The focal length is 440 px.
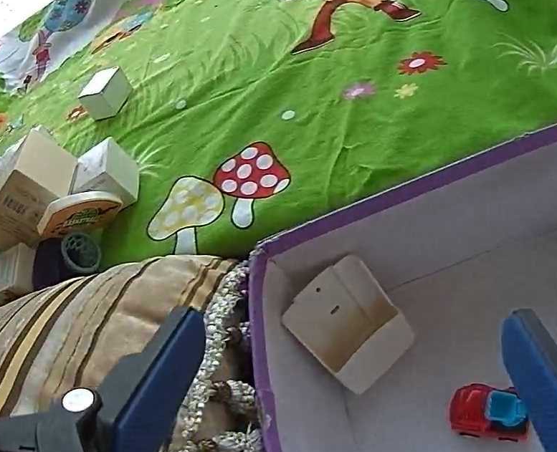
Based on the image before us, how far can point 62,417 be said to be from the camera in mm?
73

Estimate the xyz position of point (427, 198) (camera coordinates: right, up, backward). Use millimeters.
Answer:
(87, 16, -248)

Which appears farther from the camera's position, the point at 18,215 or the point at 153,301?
the point at 18,215

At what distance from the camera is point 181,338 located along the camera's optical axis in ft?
0.35

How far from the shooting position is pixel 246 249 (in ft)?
0.93

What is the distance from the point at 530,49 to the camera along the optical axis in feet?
0.86

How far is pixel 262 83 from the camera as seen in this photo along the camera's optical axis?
1.171ft

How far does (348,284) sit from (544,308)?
0.477 ft

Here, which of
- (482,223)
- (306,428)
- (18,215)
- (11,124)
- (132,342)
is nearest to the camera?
(132,342)

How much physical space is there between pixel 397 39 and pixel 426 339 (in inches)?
9.45

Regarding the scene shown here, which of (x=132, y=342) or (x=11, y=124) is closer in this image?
(x=132, y=342)

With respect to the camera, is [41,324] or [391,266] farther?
[391,266]

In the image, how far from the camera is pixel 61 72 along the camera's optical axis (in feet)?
2.02

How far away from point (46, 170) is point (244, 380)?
216 millimetres

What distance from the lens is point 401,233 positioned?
0.891ft

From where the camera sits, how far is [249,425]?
20.4 centimetres

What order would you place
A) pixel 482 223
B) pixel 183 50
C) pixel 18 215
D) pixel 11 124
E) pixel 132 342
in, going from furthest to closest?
pixel 11 124, pixel 183 50, pixel 18 215, pixel 482 223, pixel 132 342

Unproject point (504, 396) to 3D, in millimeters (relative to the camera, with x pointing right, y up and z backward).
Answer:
(127, -104, -221)

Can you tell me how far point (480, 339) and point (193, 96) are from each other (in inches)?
12.54

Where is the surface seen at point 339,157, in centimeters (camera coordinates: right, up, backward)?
(3.9, 4.5, -28.3)

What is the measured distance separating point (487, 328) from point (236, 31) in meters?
0.38

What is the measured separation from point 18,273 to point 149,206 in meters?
0.12

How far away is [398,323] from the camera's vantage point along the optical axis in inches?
11.08
